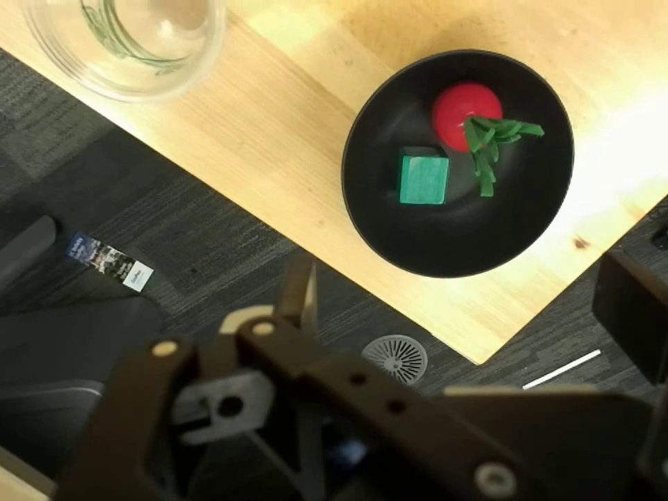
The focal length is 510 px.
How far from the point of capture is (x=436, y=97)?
14.96 inches

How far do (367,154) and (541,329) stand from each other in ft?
4.135

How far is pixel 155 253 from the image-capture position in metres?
1.328

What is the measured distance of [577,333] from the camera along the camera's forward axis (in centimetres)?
146.3

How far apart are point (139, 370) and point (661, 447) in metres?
0.089

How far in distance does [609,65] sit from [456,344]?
0.912 ft

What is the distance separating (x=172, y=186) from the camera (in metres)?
1.260

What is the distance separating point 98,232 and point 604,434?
1.382m

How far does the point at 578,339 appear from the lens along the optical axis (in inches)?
57.95

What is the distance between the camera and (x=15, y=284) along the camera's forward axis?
1.383 m

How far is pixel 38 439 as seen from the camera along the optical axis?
119.1 cm

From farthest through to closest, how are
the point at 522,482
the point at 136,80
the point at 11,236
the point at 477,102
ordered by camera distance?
the point at 11,236 → the point at 136,80 → the point at 477,102 → the point at 522,482

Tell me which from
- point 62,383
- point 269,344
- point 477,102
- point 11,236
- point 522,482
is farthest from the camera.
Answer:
point 11,236

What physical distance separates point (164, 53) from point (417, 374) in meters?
1.249

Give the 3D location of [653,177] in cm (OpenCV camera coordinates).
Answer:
(27.7, -6.3, 42.0)

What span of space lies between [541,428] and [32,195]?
142.3 cm

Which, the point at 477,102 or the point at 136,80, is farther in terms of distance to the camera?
the point at 136,80

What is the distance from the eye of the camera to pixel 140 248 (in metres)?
1.324

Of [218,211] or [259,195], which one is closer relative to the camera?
[259,195]

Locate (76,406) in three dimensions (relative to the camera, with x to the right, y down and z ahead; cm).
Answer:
(-54.8, 33.3, 114.6)

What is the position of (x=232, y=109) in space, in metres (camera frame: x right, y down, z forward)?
(-0.080, -0.112, 0.416)

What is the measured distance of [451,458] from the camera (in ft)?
0.223

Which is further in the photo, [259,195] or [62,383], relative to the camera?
[62,383]
